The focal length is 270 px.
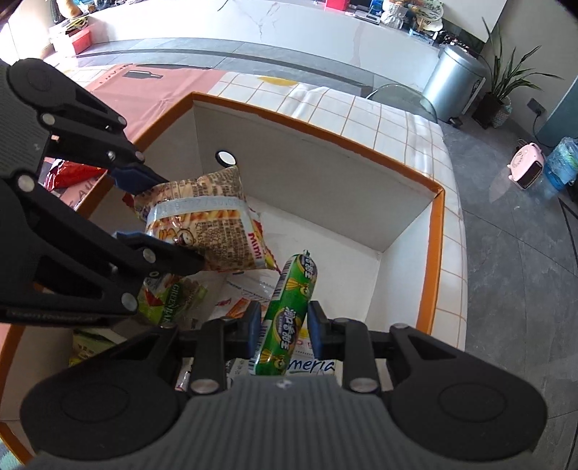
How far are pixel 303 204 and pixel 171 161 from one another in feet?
0.409

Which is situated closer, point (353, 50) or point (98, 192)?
point (98, 192)

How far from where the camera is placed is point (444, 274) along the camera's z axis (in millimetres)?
261

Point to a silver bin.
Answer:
(453,78)

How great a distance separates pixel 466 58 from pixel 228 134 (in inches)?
53.48

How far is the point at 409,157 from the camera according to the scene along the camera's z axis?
0.332 metres

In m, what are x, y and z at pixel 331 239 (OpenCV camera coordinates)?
(0.043, -0.004, 0.256)

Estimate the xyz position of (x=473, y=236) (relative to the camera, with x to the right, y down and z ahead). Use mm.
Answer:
(686, -27, 822)

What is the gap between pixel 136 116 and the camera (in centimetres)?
30.7

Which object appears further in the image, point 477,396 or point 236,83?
point 236,83

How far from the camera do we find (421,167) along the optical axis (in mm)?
328

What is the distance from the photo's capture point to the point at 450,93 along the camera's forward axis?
3.371 ft

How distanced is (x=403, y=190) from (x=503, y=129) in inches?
77.75

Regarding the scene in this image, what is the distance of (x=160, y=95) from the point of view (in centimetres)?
33.6

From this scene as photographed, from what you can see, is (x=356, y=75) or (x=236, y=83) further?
(x=356, y=75)

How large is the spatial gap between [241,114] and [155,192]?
93 millimetres

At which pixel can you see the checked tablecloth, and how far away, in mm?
[378,119], 360 mm

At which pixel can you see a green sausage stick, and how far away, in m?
(289,310), 0.141 m

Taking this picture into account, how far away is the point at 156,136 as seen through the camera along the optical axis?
0.172 meters

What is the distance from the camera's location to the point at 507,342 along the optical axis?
2.110 ft
